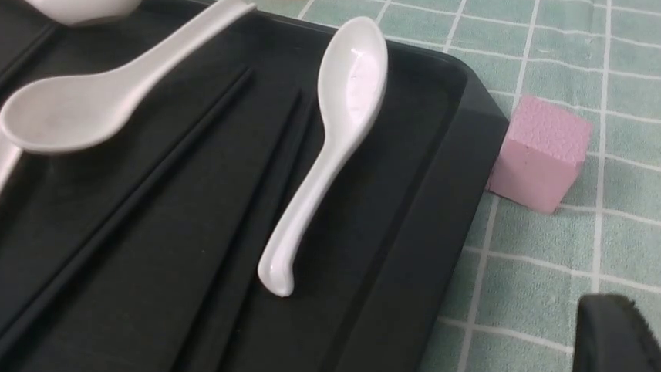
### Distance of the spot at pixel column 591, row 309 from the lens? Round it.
around 4 inches

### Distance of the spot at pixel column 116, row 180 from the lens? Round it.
around 14 inches

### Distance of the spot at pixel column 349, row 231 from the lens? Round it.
around 13 inches

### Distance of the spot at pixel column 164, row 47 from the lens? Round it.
around 16 inches

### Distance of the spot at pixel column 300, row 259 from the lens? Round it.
around 12 inches

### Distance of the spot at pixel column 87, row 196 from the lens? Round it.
around 13 inches

